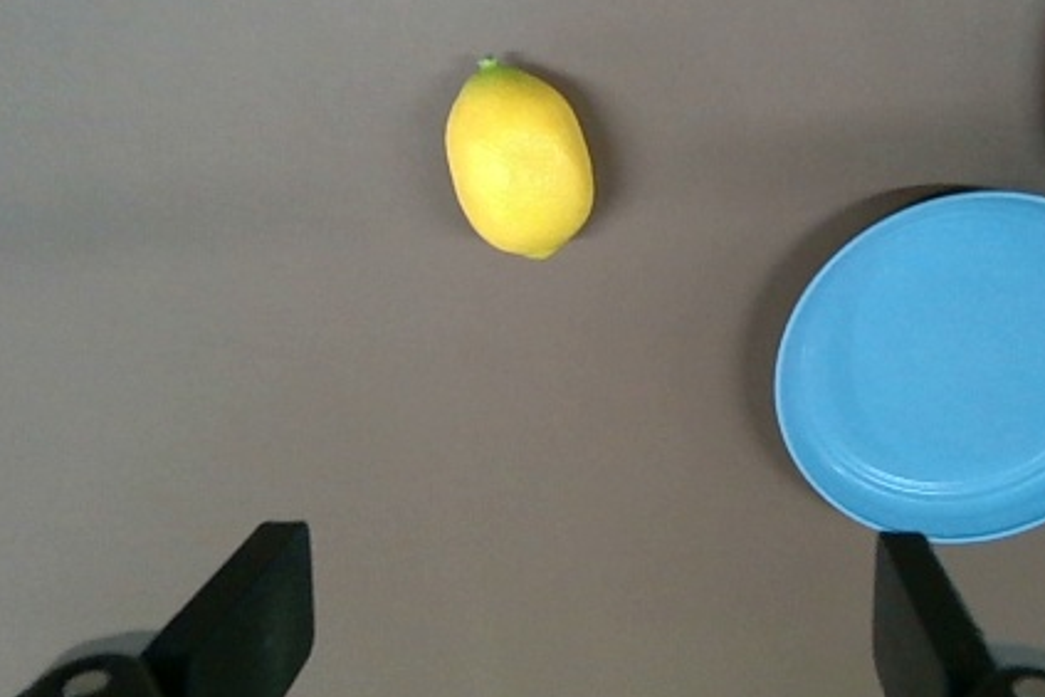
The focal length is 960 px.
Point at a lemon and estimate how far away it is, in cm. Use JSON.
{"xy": [512, 132], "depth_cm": 41.2}
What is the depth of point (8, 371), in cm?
51.2
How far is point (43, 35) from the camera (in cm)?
45.3
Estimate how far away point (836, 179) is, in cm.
47.4
